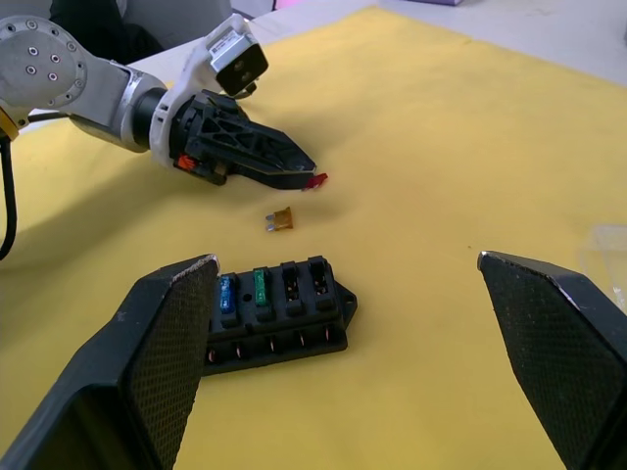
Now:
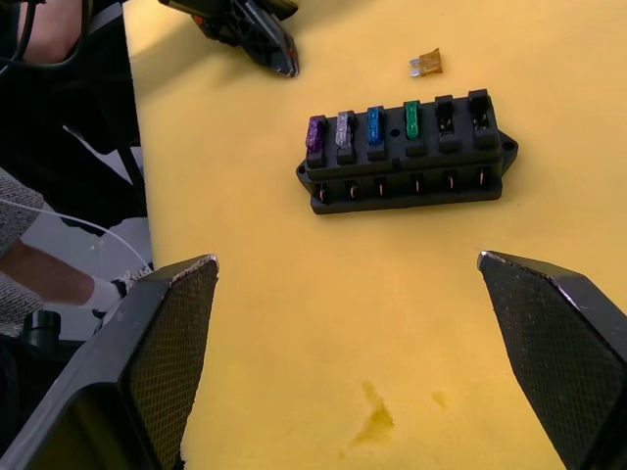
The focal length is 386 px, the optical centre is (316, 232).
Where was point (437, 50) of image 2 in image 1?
[288, 208]
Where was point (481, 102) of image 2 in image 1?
[318, 267]
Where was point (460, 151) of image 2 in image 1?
[305, 313]
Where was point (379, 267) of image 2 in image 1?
[241, 434]
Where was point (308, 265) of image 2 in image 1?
hidden
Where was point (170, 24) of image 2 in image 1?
[29, 172]
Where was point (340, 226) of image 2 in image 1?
[201, 391]
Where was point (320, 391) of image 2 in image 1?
out of view
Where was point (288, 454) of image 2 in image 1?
out of view
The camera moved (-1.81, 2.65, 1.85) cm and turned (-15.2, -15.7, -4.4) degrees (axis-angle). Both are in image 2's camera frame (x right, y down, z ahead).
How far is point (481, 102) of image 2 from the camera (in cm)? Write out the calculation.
Same point in image 1: (318, 267)
Lens distortion: small
Without the rotation = (318, 267) rotated by (15.2, 15.7, 4.4) degrees = (429, 167)
Disparity in y = 167 - 102 = 65 px
Pixels from centre = 167 - 232 = -65 px
Depth = (focal length * move down - pixels from centre * move ahead) / disparity = (386 * 2.65 - (-65) * 1.85) / 65 = (1022.9 - (-120.25)) / 65 = 1143.15 / 65 = 17.6 cm
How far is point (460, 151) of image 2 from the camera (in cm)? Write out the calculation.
Same point in image 1: (305, 313)
Lens distortion: small
Without the rotation = (305, 313) rotated by (15.2, 15.7, 4.4) degrees = (410, 213)
Disparity in y = 213 - 151 = 62 px
Pixels from centre = 213 - 232 = -19 px
Depth = (focal length * move down - pixels from centre * move ahead) / disparity = (386 * 2.65 - (-19) * 1.85) / 62 = (1022.9 - (-35.15)) / 62 = 1058.05 / 62 = 17.1 cm
